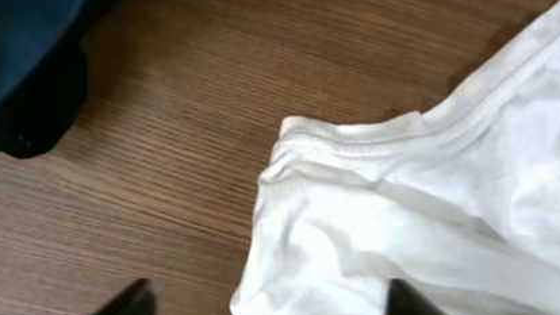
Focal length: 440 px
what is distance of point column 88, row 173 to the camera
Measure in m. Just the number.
0.207
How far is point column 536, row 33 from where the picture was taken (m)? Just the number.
0.230
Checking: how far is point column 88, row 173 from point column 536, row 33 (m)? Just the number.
0.239
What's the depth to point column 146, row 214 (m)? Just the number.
0.211
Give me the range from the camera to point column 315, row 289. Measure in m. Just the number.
0.215
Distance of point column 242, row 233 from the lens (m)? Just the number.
0.217
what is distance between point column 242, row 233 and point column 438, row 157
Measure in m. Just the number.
0.107
